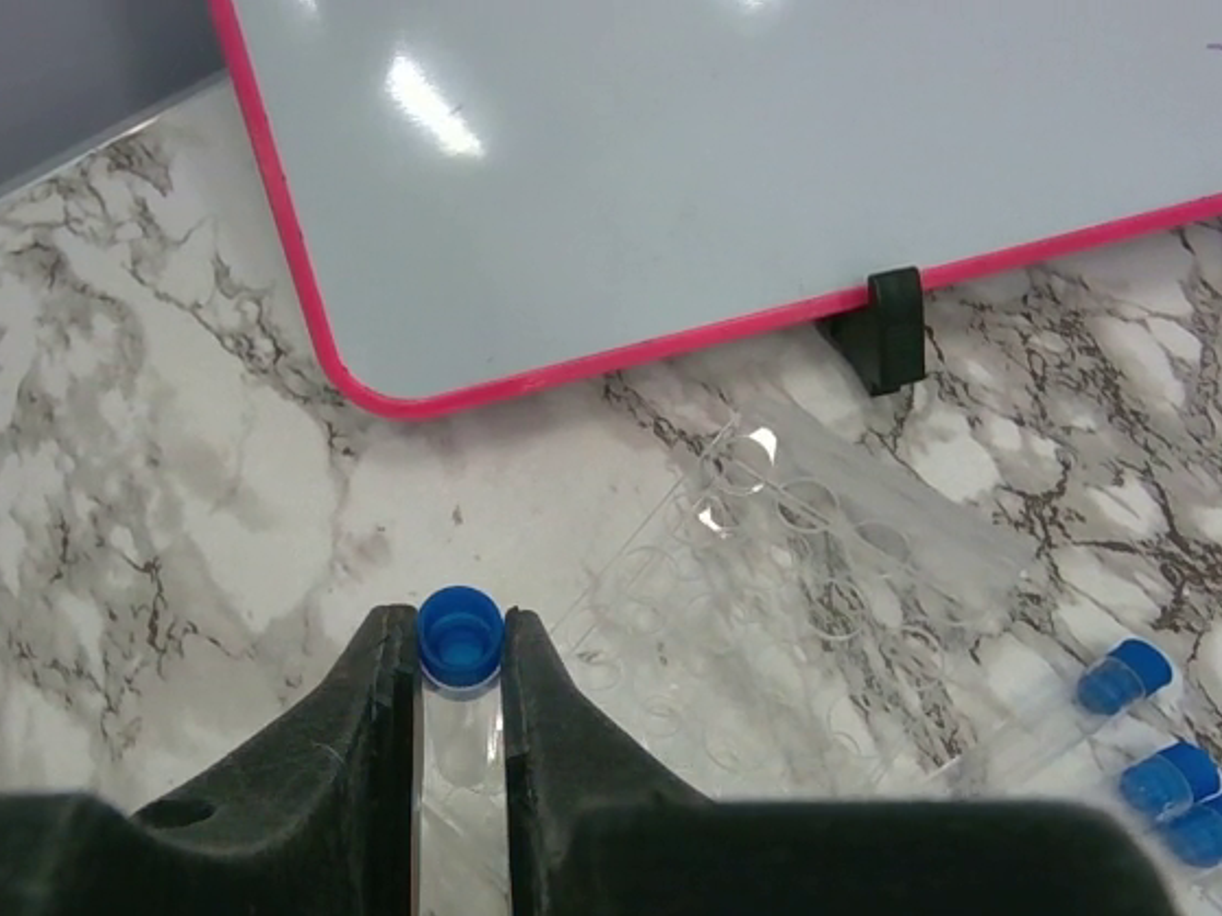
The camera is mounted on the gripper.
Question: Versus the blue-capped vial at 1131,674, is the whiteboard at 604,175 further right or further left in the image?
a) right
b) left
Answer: b

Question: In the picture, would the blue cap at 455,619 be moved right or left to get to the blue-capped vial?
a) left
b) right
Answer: b

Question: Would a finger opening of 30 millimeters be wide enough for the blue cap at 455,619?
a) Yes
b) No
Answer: a

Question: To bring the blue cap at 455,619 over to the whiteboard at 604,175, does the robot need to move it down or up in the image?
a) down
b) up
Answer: b

